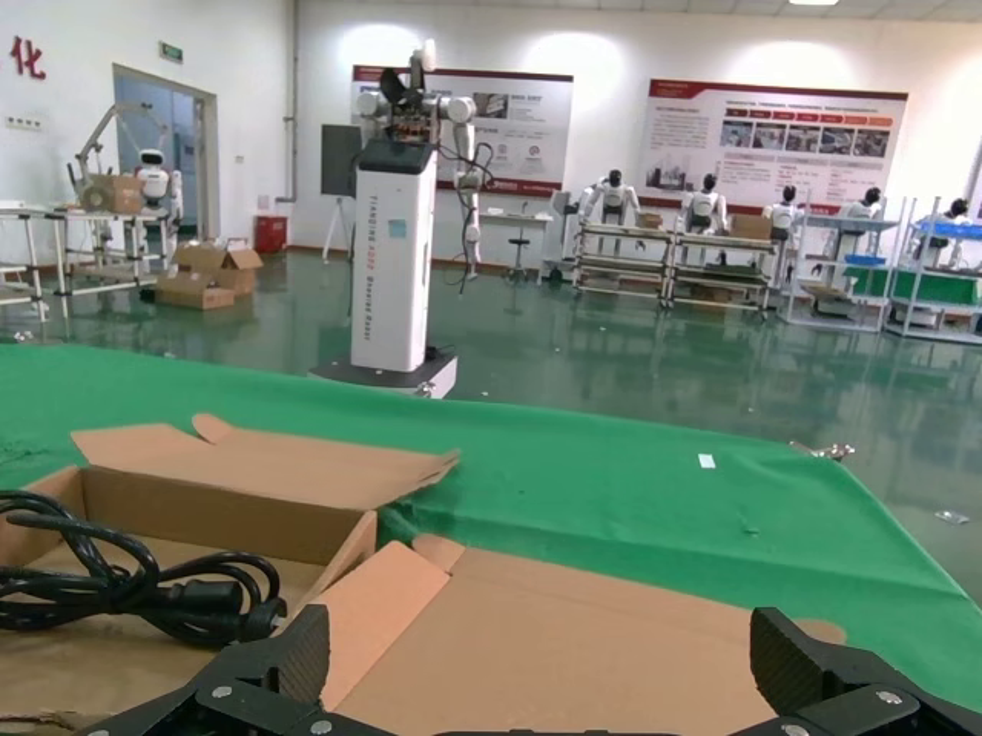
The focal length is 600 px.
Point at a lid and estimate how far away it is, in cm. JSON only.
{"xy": [247, 460], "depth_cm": 58.9}
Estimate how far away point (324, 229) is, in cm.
703.7
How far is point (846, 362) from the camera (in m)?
4.507
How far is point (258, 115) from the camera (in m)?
6.449
